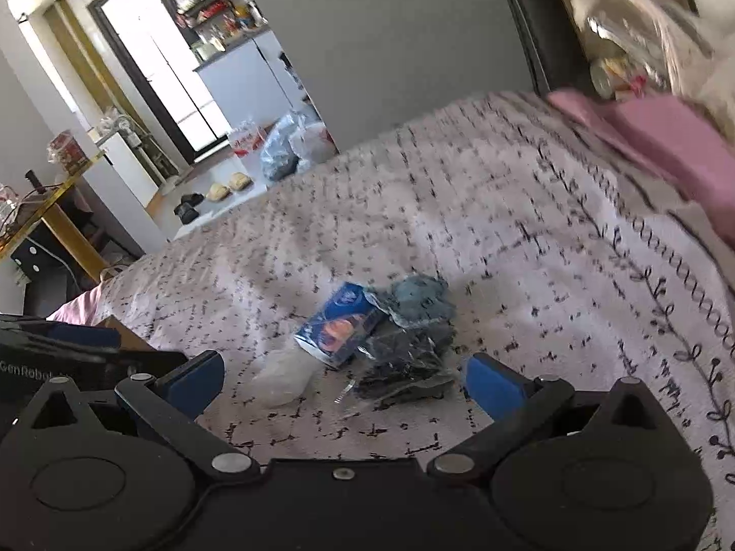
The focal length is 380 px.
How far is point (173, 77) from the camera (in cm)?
273.9
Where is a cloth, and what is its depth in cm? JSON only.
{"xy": [577, 279], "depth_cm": 24.1}
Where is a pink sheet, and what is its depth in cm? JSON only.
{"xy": [656, 144], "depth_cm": 29.1}
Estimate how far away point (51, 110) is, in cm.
135.5
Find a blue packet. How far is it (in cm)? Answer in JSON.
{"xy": [331, 334], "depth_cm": 29.9}
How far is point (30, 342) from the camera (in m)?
0.121
